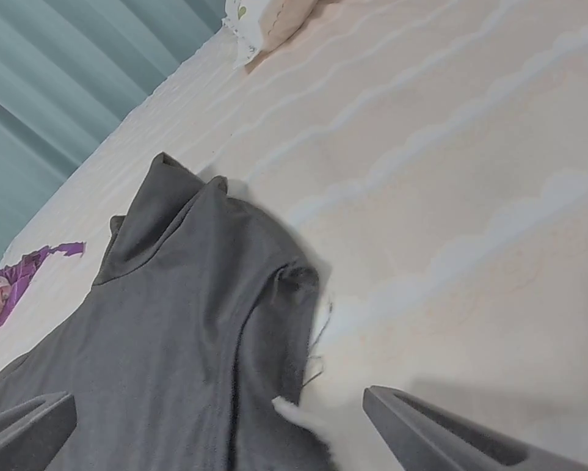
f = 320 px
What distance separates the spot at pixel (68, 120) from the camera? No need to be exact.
126 centimetres
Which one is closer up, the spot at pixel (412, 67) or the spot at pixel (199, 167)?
the spot at pixel (412, 67)
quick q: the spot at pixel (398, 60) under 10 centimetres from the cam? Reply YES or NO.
NO
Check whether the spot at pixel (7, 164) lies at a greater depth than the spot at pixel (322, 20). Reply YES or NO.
YES
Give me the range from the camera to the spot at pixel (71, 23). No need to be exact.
99 centimetres
